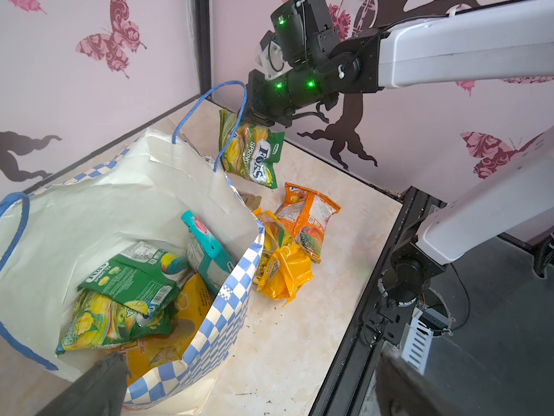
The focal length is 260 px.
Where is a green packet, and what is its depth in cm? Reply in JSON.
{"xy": [142, 276], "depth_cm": 43.7}
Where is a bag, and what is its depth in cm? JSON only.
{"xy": [73, 223], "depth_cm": 36.7}
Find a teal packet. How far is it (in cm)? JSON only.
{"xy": [209, 258], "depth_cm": 38.7}
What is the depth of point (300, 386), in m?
0.405
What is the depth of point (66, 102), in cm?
61.1
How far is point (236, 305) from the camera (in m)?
0.247
